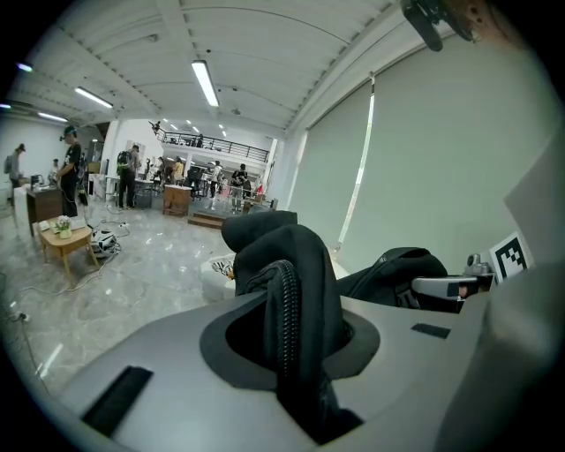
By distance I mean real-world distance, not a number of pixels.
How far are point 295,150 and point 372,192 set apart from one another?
2108 millimetres

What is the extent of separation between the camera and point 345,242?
1.016 meters

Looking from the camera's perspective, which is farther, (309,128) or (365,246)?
(309,128)

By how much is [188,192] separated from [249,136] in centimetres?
393.8

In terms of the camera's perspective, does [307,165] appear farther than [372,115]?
Yes

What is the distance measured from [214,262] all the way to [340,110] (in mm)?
2381

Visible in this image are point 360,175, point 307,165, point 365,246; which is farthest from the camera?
point 307,165

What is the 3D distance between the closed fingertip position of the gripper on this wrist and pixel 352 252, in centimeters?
97.4

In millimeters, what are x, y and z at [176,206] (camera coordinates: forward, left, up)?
(2966, 2836, 513)

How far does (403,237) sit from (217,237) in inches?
110.76

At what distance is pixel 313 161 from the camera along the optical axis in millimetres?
1874

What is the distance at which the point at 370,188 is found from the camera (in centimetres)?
85.4

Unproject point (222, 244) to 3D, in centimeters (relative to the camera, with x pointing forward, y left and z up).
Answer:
(229.6, 109.7, -35.8)

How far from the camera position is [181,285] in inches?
44.23

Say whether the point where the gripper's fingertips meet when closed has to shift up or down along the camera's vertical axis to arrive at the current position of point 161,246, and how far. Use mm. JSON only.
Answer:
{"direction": "down", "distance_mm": 271}

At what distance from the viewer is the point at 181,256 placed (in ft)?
5.192

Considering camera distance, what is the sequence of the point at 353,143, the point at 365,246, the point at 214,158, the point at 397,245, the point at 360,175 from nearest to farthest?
the point at 397,245 → the point at 365,246 → the point at 360,175 → the point at 353,143 → the point at 214,158

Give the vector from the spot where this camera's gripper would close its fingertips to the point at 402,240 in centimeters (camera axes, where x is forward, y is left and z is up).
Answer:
(47.7, -64.5, -3.0)

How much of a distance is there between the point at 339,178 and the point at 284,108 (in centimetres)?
221.5

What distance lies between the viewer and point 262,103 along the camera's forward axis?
7.046ft

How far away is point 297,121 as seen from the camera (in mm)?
2374

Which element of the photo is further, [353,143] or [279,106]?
[279,106]

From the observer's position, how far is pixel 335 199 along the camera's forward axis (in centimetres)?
123.3

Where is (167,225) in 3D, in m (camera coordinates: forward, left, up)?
(2.291, 2.438, -0.003)

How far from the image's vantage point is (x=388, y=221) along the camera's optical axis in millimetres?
685

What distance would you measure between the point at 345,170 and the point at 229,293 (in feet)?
4.862

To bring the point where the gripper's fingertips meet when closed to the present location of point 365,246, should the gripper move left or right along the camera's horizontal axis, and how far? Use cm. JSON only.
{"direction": "right", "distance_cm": 55.7}
